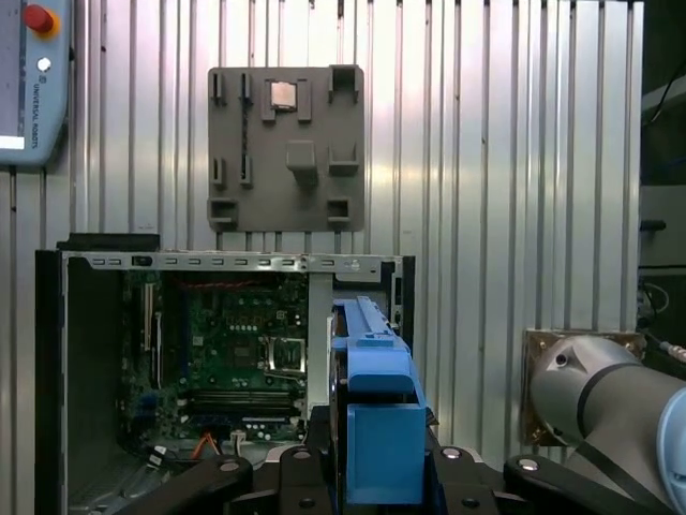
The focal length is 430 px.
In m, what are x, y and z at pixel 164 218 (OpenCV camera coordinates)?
(-0.238, -0.060, 0.572)

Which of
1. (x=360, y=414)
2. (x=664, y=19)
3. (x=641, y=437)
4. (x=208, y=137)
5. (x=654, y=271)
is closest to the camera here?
(x=360, y=414)

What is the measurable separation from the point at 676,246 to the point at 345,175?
3.103 ft

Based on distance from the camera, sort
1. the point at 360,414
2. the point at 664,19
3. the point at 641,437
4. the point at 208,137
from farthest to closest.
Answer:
the point at 664,19 → the point at 208,137 → the point at 641,437 → the point at 360,414

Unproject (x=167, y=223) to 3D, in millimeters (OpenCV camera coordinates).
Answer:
(-233, -52, 572)

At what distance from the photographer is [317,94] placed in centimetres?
56.5

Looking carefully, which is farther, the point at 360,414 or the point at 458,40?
the point at 458,40

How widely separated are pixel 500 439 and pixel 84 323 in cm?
54.1

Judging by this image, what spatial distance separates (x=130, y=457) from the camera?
1.764 ft

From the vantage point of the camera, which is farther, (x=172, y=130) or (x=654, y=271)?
(x=654, y=271)

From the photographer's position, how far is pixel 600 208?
0.583 meters

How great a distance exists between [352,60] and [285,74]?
9.3cm

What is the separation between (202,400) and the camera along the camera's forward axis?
55.2 centimetres

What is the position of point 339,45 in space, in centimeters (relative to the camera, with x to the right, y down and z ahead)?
(-0.2, -29.5, 57.5)

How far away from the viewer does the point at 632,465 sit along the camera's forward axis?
39.6cm

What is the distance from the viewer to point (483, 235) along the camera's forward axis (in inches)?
22.90

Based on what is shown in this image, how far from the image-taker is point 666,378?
1.443 feet

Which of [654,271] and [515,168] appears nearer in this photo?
[515,168]

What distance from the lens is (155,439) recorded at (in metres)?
0.549

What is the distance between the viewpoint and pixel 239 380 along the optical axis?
0.559 meters

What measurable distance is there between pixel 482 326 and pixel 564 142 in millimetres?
278

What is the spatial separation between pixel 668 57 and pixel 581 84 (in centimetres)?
123.3

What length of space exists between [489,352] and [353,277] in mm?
284
